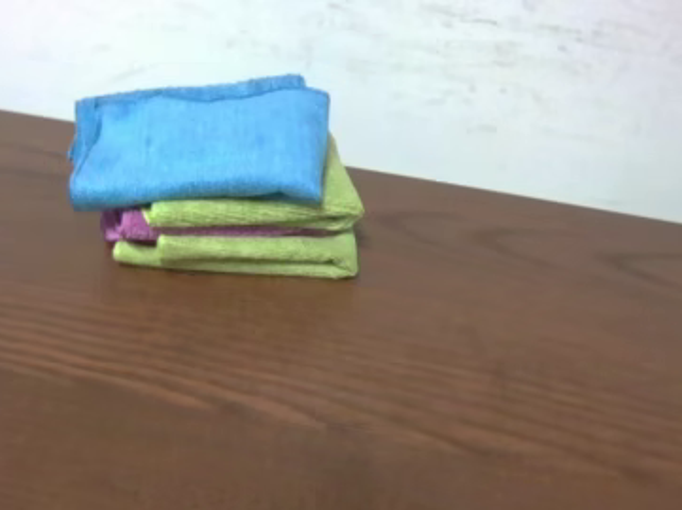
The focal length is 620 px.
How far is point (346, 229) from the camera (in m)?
0.435
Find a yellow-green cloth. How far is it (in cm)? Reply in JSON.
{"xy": [276, 255], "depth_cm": 42.7}
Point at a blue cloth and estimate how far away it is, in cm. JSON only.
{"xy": [218, 140], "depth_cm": 40.8}
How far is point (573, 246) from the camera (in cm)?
53.7
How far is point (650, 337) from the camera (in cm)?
43.8
